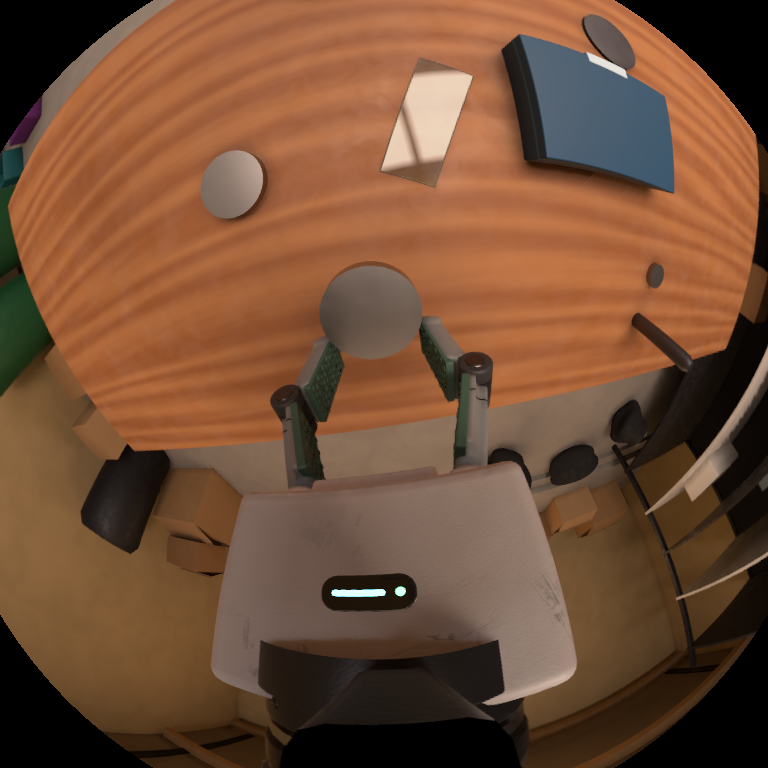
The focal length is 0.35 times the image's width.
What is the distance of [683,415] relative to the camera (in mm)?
1272

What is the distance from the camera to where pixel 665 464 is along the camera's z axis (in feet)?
6.510

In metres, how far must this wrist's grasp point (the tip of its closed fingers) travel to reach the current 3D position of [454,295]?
0.169

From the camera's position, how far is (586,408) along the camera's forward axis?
156.9cm

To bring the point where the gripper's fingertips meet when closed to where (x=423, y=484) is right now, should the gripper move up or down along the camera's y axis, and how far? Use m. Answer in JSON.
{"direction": "down", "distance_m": 0.043}

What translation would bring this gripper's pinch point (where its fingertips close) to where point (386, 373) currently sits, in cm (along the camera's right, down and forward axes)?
(0.6, 0.6, 19.1)

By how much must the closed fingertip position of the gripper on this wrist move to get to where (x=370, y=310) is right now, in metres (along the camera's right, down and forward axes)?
(-0.005, -0.020, -0.017)

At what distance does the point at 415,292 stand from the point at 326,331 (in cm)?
5.3

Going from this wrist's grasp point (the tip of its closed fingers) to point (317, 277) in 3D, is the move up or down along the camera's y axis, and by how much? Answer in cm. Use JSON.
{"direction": "up", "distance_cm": 9.3}

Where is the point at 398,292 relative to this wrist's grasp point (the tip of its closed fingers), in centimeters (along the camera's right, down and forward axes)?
(1.0, -2.8, -2.3)

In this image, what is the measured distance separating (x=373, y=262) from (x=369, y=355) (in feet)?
0.177

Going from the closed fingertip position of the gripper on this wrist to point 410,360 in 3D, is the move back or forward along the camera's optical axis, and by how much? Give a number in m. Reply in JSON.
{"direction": "forward", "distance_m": 0.179}

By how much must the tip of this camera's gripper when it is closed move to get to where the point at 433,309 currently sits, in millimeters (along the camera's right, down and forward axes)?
(58, -65, 136)

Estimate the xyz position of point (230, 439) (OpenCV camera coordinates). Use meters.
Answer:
(-0.279, 0.101, 0.429)

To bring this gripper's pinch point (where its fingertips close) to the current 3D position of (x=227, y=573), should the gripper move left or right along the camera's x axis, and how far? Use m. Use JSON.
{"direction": "left", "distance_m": 0.035}

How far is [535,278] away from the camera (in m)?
0.266

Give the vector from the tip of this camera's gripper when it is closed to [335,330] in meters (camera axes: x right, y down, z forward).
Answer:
(-0.024, -0.011, -0.010)

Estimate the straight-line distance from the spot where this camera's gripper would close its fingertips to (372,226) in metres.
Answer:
0.155

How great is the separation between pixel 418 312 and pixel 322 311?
0.170 feet

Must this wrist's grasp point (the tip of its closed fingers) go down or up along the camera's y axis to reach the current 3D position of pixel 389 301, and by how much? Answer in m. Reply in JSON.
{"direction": "up", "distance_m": 0.024}
